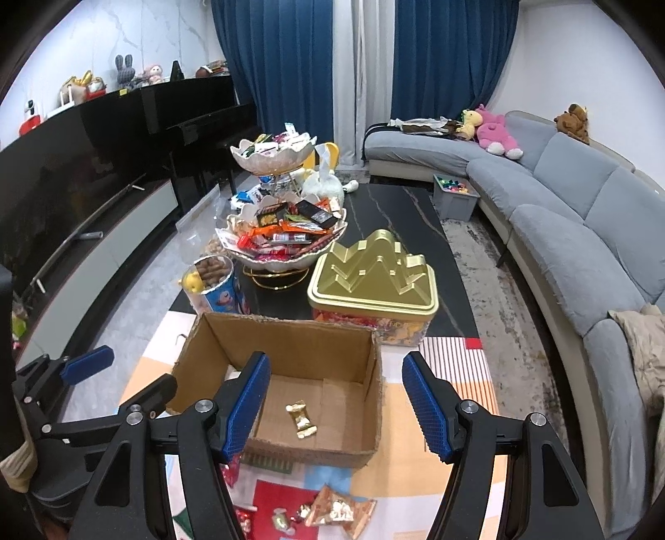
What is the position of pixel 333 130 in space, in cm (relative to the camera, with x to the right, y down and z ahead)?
(-2.3, -149.9, 214.1)

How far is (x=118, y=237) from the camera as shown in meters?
0.967

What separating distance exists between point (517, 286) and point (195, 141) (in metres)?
2.171

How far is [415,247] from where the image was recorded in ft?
2.151

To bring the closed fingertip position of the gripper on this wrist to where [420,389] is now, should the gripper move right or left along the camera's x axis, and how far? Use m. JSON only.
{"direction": "right", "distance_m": 0.032}

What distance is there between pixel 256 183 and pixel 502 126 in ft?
7.408

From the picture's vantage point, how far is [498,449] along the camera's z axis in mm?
62

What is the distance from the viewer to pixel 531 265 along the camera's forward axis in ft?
2.853

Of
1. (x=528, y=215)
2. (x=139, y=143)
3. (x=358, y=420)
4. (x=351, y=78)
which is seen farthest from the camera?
(x=351, y=78)

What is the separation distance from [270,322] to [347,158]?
2.404 metres

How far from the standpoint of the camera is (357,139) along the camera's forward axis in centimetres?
218.9

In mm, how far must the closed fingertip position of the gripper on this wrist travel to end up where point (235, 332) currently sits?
242

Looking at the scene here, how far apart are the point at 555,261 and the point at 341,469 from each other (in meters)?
0.935

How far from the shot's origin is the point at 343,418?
0.342 meters

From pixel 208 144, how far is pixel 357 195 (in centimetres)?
141.2

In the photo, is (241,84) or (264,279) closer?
(264,279)

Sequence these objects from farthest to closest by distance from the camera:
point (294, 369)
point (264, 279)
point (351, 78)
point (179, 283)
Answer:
point (351, 78)
point (264, 279)
point (179, 283)
point (294, 369)

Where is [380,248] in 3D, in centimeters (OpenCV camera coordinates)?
(6.3, -5.3, 35.7)

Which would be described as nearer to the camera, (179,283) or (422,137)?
(179,283)

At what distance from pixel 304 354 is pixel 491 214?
139.7 cm

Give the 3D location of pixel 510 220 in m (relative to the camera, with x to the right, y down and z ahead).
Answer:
(0.836, -0.314, 1.000)

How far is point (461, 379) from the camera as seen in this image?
388mm

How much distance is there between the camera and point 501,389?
72.6 centimetres

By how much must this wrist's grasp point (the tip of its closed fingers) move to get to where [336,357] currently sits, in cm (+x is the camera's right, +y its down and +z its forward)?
(-0.2, 5.9, 20.8)

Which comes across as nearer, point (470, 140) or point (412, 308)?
point (412, 308)

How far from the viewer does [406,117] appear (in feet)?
6.647

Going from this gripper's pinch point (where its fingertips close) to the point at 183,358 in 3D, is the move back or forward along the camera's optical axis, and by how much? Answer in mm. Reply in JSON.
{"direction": "forward", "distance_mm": 132}
